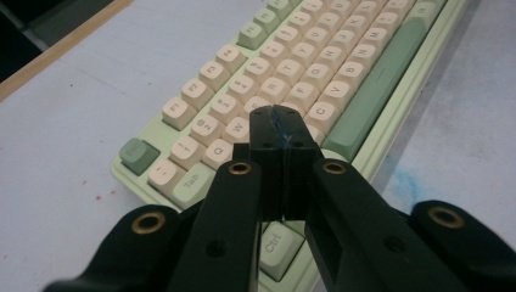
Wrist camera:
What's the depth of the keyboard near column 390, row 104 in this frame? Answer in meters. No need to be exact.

0.16

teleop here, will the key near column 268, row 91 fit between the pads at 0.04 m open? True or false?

true

